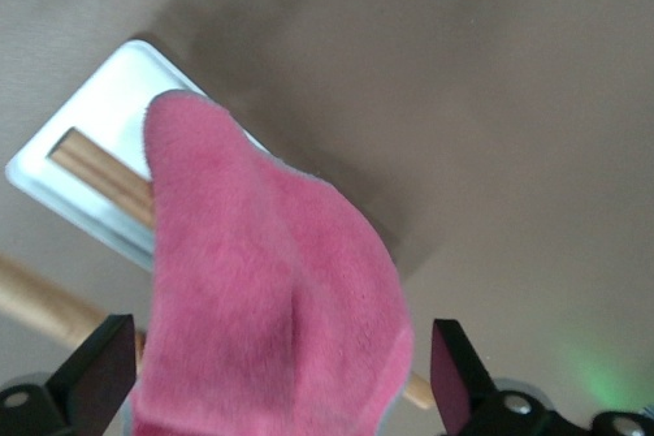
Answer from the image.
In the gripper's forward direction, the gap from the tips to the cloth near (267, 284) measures 4 cm.
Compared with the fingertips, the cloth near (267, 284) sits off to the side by 1 cm left.
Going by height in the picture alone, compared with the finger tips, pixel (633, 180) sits higher.
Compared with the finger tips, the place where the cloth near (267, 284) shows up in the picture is higher.
